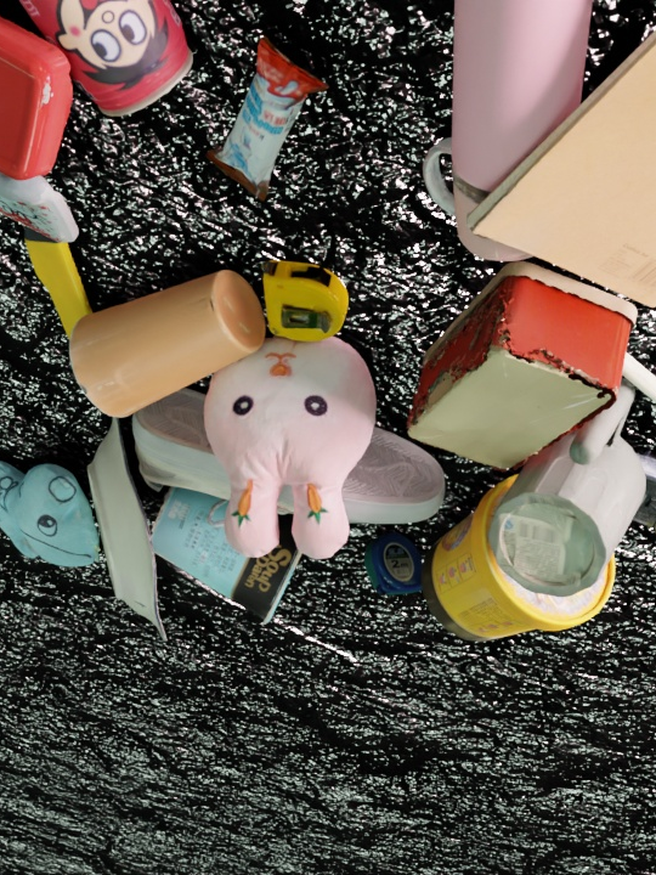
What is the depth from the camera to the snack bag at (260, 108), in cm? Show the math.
Edge pixels: (294, 64), (231, 178)
Actual span across the line of sight ≈ 7.5 cm
Span in the image = √((294 - 231)² + (178 - 64)²) = 130 px
Focal length ≈ 1110 px
Distance from the camera = focal length · actual span / span in the image = 1110 · 7.5 / 130 = 64.0 cm
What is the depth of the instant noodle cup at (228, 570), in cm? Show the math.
Edge pixels: (156, 519), (288, 584)
Actual span across the line of sight ≈ 12.3 cm
Span in the image = √((288 - 156)² + (584 - 519)²) = 147 px
Distance from the camera = focal length · actual span / span in the image = 1110 · 12.3 / 147 = 92.9 cm
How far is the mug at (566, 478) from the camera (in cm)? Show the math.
Edge pixels: (634, 391), (513, 579)
Actual span across the line of sight ≈ 15.0 cm
Span in the image = √((634 - 513)² + (579 - 391)²) = 224 px
Distance from the camera = focal length · actual span / span in the image = 1110 · 15.0 / 224 = 74.3 cm
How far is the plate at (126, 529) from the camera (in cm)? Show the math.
Edge pixels: (111, 422), (165, 639)
Actual span across the line of sight ≈ 18.1 cm
Span in the image = √((165 - 111)² + (639 - 422)²) = 224 px
Distance from the camera = focal length · actual span / span in the image = 1110 · 18.1 / 224 = 89.7 cm
